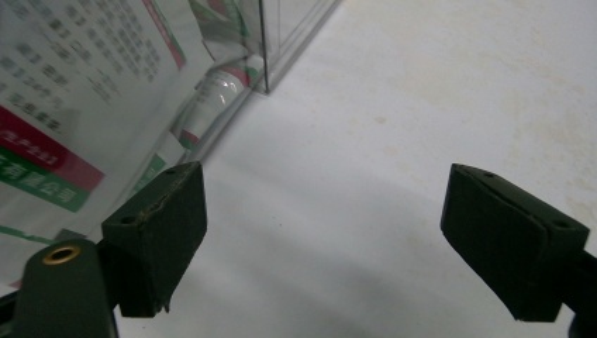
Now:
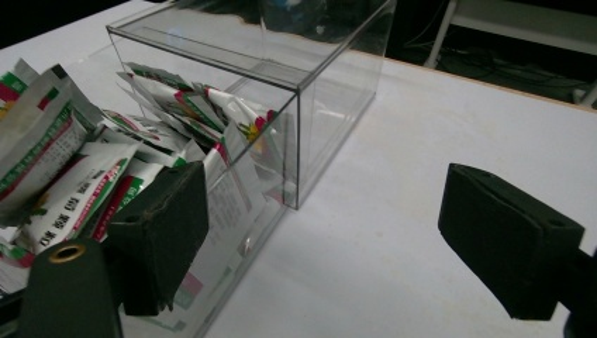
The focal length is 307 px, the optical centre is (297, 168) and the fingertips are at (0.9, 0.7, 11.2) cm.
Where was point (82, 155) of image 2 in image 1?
out of view
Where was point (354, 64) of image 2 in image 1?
out of view
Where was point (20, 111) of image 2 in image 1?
out of view
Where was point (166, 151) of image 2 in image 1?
out of view
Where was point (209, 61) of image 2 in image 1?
out of view
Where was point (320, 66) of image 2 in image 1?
out of view
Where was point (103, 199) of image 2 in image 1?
out of view
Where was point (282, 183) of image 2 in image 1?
[244, 57]
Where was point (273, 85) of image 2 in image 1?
out of view
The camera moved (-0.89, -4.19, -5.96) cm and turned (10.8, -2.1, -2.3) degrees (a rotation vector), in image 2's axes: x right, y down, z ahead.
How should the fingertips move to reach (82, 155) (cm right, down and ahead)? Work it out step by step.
In image 1: out of view, so can't triangulate
Estimated depth ~ 17.8 cm
Right of the camera = (x - centre x) * depth / focal length = (82 - 297) * 17.8 / 307 = -12.5 cm
Down from the camera = (y - centre y) * depth / focal length = (155 - 168) * 17.8 / 307 = -0.8 cm
Offset = (right, down, depth) - fingertips = (-12.5, -0.8, 17.8) - (0.9, 0.7, 11.2) = (-13.4, -1.5, 6.6) cm
Between the fingers? no
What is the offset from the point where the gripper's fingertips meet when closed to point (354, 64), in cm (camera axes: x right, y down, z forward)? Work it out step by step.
In image 1: out of view, so can't triangulate
Estimated depth ~ 23.4 cm
Right of the camera = (x - centre x) * depth / focal length = (354 - 297) * 23.4 / 307 = 4.3 cm
Down from the camera = (y - centre y) * depth / focal length = (64 - 168) * 23.4 / 307 = -7.9 cm
Offset = (right, down, depth) - fingertips = (4.3, -7.9, 23.4) - (0.9, 0.7, 11.2) = (3.4, -8.6, 12.2) cm
Between the fingers? no
